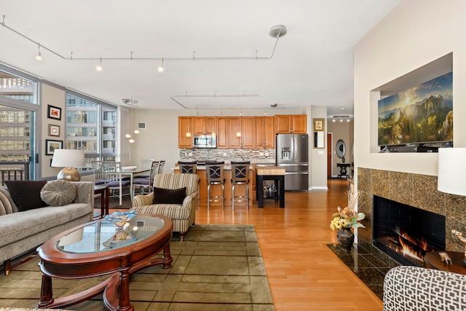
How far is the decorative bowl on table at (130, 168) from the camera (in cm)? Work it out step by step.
Endpoints: (121, 168), (137, 167)
Actual size: about 39.0 cm
Size in the image = sqrt((137 - 121)^2 + (168 - 167)^2) = 16 px
Focal length: about 230 px
Depth = focal length * actual size / size in the image = 230 * 39.0 / 16 = 560.6 cm
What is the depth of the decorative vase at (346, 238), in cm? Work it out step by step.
Endpoints: (345, 228), (345, 250)
Actual size: about 27.1 cm
Size in the image = 250 - 228 = 22 px
Depth = focal length * actual size / size in the image = 230 * 27.1 / 22 = 283.3 cm
